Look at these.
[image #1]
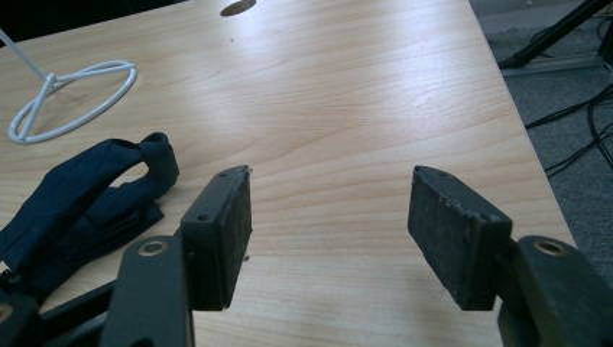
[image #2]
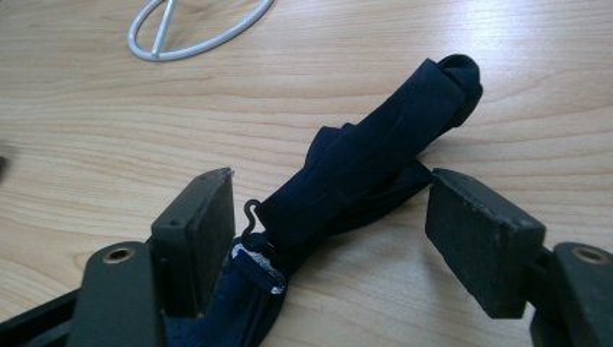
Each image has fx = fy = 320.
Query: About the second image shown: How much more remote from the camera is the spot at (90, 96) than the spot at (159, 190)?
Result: 0.073 meters
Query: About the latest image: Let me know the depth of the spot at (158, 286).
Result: 0.060 meters
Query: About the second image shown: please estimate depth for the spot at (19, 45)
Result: 0.337 meters
